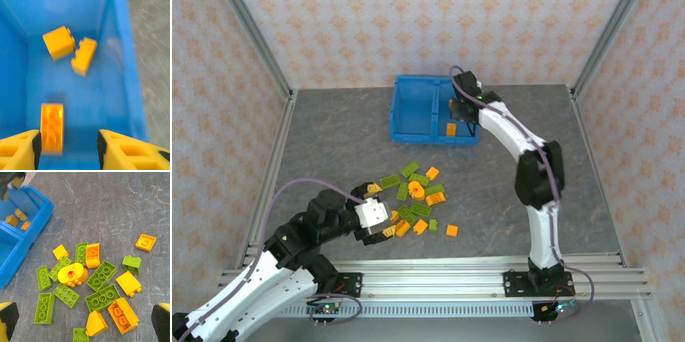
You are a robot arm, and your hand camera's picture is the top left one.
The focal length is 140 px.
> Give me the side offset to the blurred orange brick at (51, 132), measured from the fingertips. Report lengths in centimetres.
Left 2.4 centimetres
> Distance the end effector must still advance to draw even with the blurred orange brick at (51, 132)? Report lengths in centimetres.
About 7.5 centimetres
